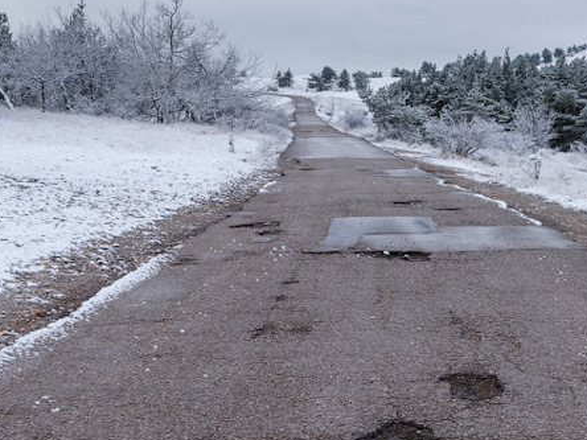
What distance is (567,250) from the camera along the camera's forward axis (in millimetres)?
8959

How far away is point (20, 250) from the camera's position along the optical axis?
898cm

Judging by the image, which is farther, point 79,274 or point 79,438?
point 79,274

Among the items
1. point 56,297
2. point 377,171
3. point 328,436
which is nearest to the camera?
point 328,436

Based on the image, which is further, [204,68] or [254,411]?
[204,68]

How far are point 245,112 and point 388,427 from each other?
149 ft

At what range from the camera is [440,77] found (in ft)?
220

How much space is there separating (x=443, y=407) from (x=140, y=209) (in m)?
10.2

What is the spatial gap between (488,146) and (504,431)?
115ft

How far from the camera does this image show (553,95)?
149ft

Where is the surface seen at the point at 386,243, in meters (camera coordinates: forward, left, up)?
(9.58, -1.43, -0.37)

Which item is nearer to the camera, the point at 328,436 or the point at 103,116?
the point at 328,436

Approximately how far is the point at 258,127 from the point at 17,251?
4081cm

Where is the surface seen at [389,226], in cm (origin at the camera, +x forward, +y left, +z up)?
(1105, -170, -12)

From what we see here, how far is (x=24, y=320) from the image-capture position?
6441 mm

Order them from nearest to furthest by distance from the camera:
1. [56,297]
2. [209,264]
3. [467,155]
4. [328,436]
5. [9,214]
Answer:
[328,436] → [56,297] → [209,264] → [9,214] → [467,155]

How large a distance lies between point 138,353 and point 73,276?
3219 millimetres

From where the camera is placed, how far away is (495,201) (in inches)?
564

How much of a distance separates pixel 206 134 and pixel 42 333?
110 feet

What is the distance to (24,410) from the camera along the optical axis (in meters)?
4.33

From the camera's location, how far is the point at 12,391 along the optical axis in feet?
15.3

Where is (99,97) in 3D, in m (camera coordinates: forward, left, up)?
(51.33, 14.74, 9.37)

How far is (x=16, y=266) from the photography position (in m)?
8.29
